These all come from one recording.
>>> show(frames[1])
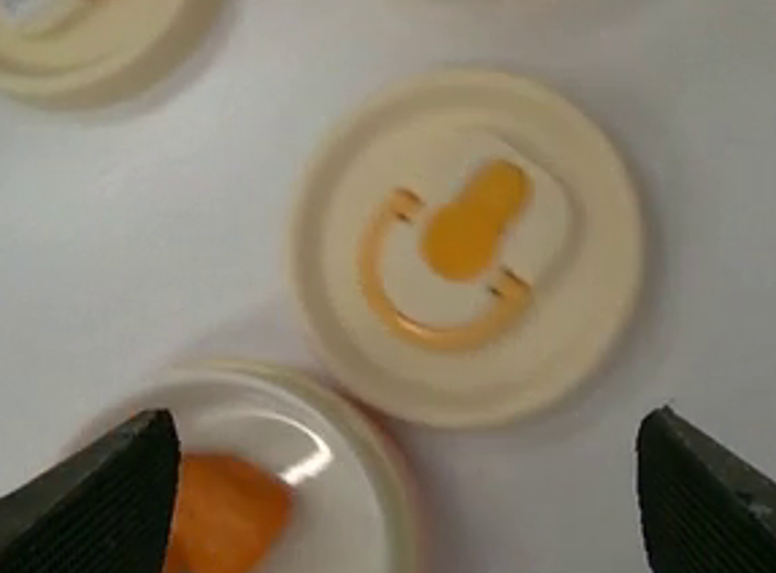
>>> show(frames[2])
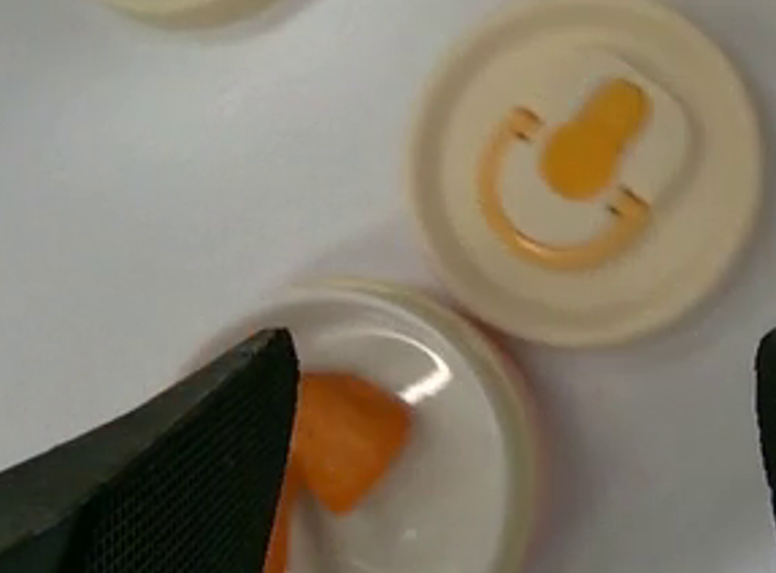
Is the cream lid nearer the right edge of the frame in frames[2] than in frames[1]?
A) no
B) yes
B)
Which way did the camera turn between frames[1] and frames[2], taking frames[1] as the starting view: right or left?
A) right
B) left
B)
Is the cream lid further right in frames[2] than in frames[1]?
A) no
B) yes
B)
